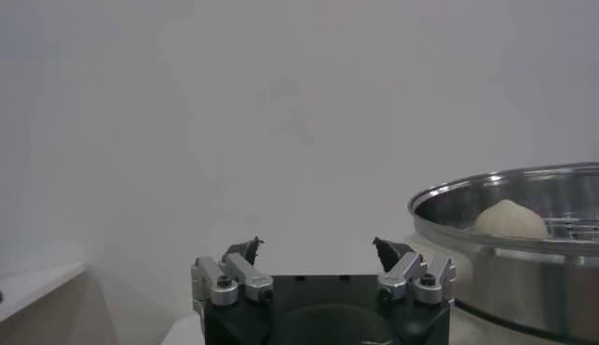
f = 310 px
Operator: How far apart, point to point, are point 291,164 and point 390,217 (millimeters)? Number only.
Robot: 250
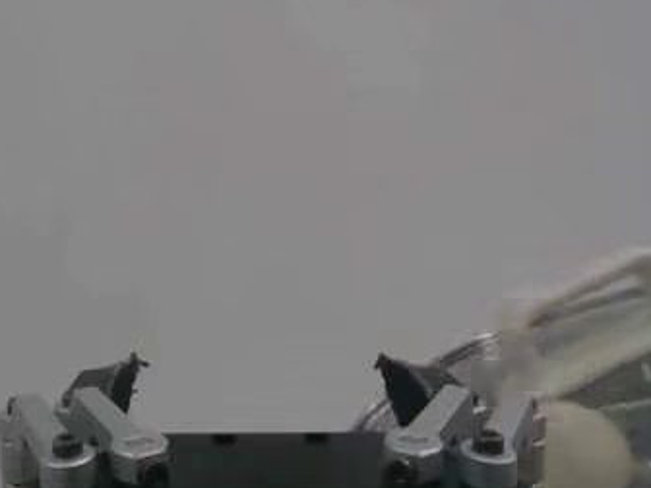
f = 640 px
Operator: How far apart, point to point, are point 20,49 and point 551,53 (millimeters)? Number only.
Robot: 545
